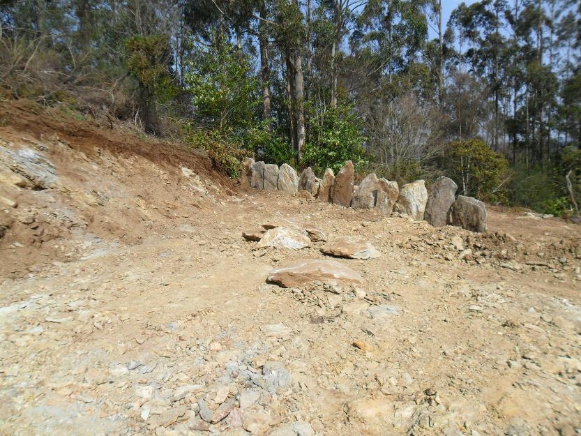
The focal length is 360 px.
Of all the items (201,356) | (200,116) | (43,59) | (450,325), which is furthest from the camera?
(200,116)

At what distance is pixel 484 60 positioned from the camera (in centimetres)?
2461

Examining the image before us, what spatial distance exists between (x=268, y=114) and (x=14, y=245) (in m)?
10.5

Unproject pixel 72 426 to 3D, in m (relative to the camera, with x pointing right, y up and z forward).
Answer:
(-1.09, -1.04, 1.80)

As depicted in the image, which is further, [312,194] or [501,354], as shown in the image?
[312,194]

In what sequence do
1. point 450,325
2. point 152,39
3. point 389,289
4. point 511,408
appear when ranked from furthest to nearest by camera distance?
point 152,39 → point 389,289 → point 450,325 → point 511,408

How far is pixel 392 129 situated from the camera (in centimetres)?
1427

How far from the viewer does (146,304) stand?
10.0 feet

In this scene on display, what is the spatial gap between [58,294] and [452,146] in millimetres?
12332

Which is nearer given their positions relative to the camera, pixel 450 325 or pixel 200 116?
pixel 450 325

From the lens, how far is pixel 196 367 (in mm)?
2305

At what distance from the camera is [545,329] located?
274 centimetres

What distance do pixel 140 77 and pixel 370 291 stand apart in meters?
7.33

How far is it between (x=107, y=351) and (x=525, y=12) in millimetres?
27331

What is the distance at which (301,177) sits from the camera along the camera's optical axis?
8.02 meters

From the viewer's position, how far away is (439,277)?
3826 millimetres

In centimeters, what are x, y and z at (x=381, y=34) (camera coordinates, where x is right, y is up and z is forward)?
(407, 823, 1628)

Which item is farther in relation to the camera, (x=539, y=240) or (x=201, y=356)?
(x=539, y=240)

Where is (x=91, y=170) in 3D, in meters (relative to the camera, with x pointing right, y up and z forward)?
(-2.95, 0.70, 5.36)

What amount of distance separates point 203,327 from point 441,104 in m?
22.4

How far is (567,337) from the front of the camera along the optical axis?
262 centimetres

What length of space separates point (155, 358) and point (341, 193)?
5244 millimetres

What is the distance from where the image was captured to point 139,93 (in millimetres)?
8180
